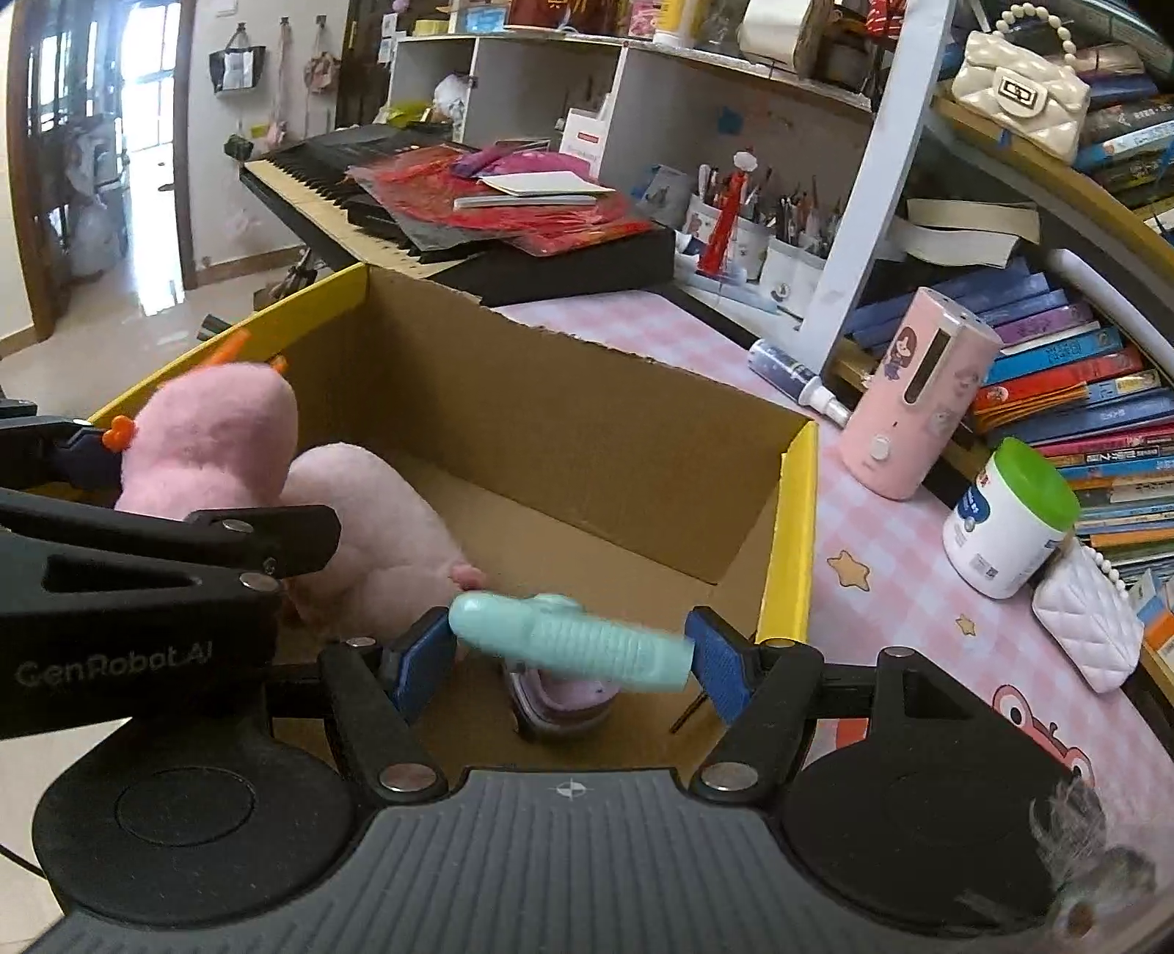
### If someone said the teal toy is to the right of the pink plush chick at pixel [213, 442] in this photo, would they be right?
yes

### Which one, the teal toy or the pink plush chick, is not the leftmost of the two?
the teal toy

